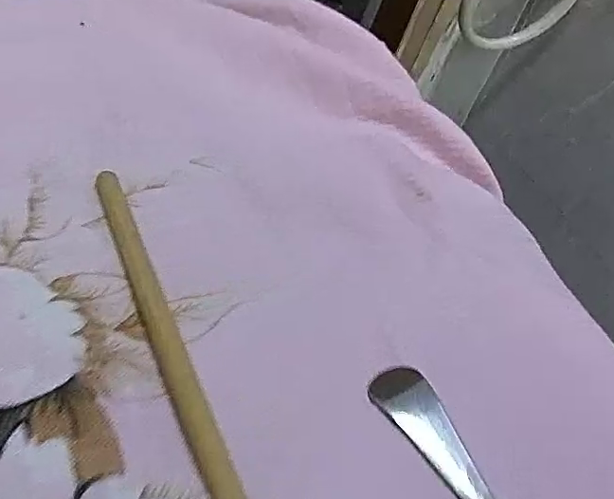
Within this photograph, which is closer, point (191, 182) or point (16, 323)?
point (16, 323)

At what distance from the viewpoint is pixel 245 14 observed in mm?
353

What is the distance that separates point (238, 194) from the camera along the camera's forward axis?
223 millimetres

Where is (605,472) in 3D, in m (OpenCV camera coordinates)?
(0.110, 0.072, 0.179)

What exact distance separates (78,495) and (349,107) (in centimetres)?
24.7

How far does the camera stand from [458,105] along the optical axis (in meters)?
0.966

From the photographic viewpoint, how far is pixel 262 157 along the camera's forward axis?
250 millimetres

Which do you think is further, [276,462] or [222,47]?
[222,47]

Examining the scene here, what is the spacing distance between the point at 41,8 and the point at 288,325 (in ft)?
0.863

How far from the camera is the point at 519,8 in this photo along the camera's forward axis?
85.6cm

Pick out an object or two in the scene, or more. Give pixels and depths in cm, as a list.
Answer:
- long wooden chopstick (177, 380): 14.9 cm
- spoon handle (428, 427): 16.6 cm
- pink flowered cloth (287, 98): 29.7 cm

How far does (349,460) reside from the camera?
0.484ft

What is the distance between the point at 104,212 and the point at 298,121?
0.124 meters

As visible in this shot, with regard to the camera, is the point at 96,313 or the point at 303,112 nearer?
the point at 96,313

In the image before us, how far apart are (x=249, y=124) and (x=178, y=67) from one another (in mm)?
57

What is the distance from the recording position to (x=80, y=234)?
17.8 cm

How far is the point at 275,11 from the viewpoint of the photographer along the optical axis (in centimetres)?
35.7

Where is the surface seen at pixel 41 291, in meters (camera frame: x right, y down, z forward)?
(-0.075, 0.009, 0.154)
